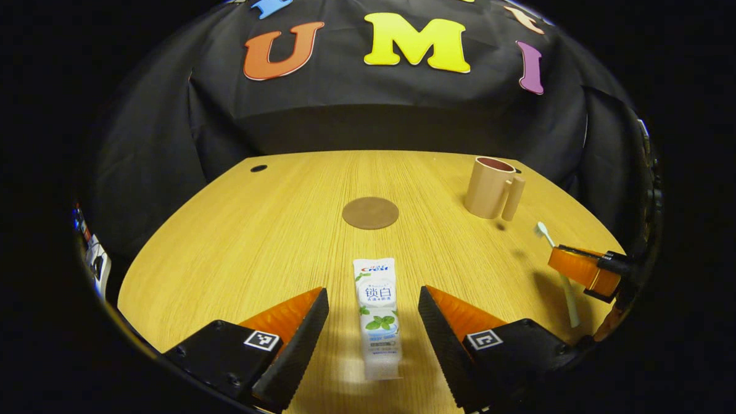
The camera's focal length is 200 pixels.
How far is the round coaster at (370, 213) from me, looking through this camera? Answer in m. Maybe 0.311 meters.
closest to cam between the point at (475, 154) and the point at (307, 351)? The point at (307, 351) is the nearer one.
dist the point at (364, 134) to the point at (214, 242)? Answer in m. Around 0.518 meters, point to point.
